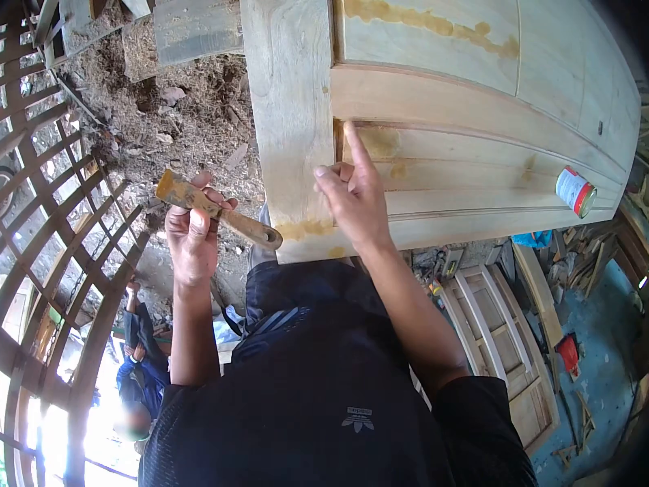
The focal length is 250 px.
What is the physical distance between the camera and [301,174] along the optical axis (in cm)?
35.6

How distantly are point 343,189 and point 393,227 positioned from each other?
20.6 centimetres

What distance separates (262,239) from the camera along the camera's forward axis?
11.50 inches

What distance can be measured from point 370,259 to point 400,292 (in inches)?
2.39

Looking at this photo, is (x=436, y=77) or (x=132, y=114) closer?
(x=436, y=77)

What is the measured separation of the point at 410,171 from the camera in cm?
38.7

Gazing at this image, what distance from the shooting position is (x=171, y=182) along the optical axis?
224 mm

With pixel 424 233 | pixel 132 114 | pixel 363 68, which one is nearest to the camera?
pixel 363 68

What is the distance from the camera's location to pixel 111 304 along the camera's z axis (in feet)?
2.58

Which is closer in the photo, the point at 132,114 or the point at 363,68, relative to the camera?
the point at 363,68

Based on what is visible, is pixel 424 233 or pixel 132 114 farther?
pixel 132 114

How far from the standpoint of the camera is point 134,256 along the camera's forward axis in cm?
95.2

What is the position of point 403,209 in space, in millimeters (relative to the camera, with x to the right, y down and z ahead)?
(144, -61, 433)

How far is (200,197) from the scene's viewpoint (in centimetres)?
24.7

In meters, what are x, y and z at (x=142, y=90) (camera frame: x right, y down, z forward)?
(-0.570, -0.506, 0.526)

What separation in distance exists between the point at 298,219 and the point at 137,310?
1.74 metres

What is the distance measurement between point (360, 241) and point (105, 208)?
1.05m

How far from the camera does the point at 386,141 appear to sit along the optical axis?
343mm

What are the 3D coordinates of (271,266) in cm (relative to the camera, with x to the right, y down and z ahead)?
(-10.0, 4.2, 46.1)

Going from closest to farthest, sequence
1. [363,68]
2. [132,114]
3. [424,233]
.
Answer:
1. [363,68]
2. [424,233]
3. [132,114]

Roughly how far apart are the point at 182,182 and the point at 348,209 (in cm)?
18.7

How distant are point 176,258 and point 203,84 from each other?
65.7 centimetres

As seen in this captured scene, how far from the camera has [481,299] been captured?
1.93m
